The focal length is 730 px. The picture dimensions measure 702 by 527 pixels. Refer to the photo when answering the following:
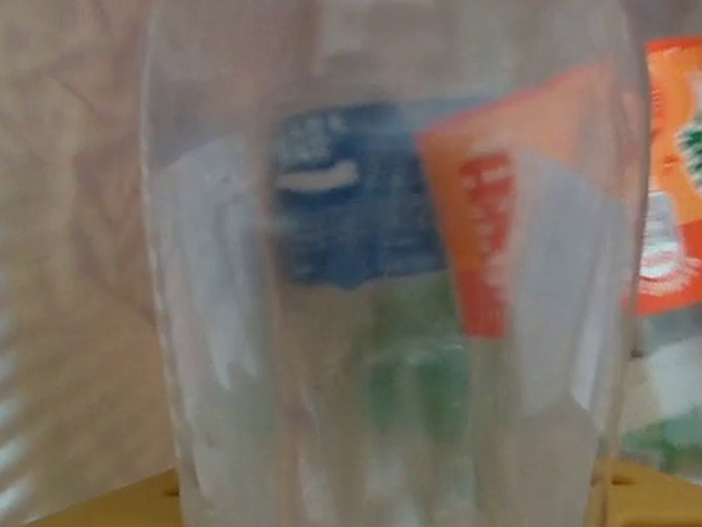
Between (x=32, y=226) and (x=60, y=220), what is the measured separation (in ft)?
0.04

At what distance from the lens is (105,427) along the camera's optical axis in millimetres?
322

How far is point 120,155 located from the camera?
0.988ft

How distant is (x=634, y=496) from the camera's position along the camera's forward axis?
0.246ft

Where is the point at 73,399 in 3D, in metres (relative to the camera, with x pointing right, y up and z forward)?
(-0.119, -0.058, 0.323)

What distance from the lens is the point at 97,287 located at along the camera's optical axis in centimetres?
31.2

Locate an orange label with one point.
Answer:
(695,179)

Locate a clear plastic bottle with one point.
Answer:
(377, 237)

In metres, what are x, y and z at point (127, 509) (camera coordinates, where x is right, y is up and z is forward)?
(-0.023, -0.025, 0.078)

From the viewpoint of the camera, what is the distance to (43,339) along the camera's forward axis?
12.64 inches

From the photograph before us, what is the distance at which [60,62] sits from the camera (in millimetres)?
301

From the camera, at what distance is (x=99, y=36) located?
29.9 centimetres

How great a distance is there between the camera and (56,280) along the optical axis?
315 mm
